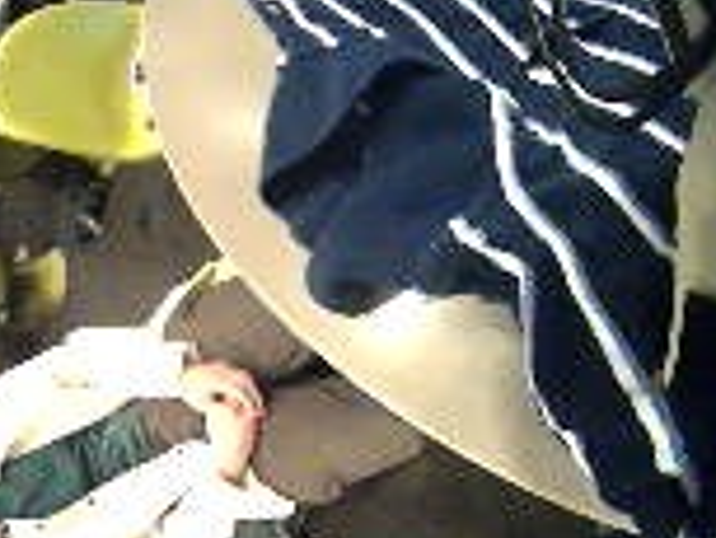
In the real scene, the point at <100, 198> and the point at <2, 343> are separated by 1.99 m, point to point.
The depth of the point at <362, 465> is 0.45 m.
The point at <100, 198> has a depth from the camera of 1.71 m.
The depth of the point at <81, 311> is 1.86 m.
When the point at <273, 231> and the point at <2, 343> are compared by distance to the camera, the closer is the point at <273, 231>.
